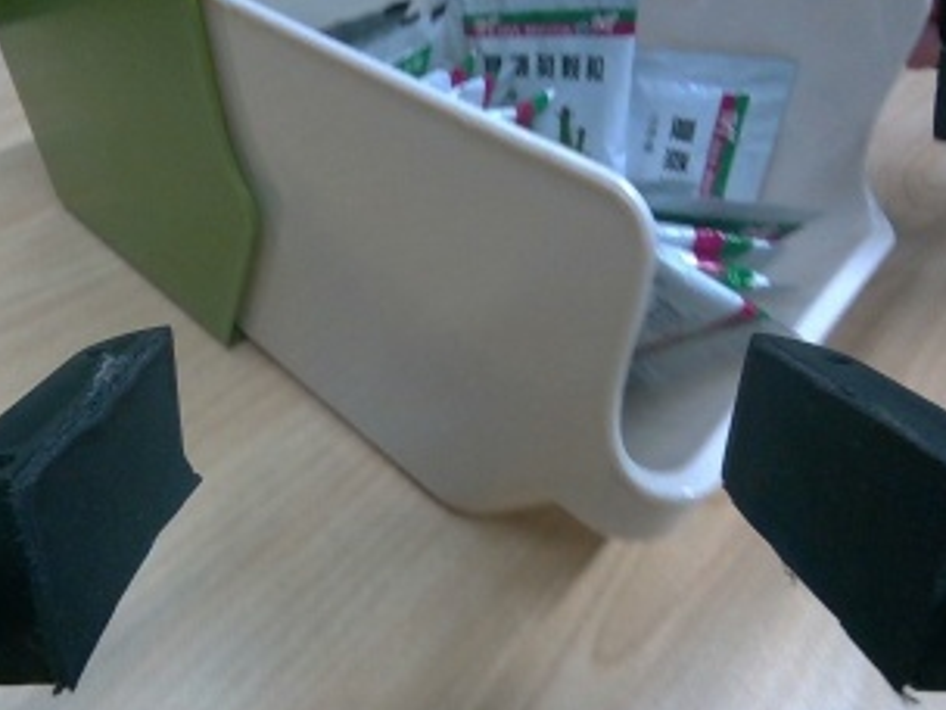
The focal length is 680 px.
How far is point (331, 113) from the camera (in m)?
0.127
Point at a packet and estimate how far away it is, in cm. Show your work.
Location: (711, 98)
Edges: (629, 117), (774, 130)
Apparent span = √((774 - 629)² + (130 - 117)²) = 146 px
Real span ≈ 4.2 cm
Distance = focal length · real span / apparent span = 680 · 4.2 / 146 = 19.6 cm
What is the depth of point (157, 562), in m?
0.171
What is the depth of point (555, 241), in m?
0.104
